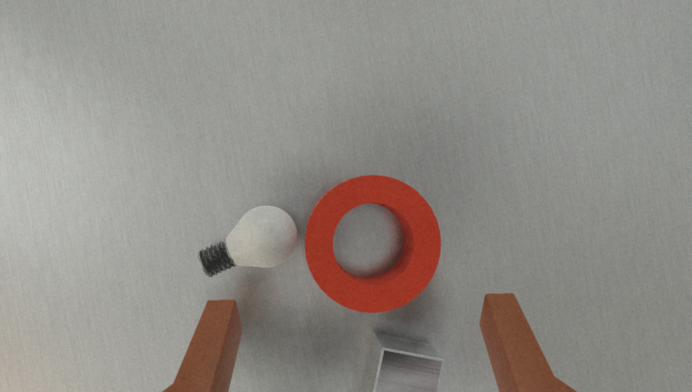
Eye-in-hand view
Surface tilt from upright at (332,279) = 90 deg
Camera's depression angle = 85 deg
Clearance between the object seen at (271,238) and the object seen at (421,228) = 0.3 cm
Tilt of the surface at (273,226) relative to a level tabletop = 28 deg
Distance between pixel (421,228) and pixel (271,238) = 5.8 cm
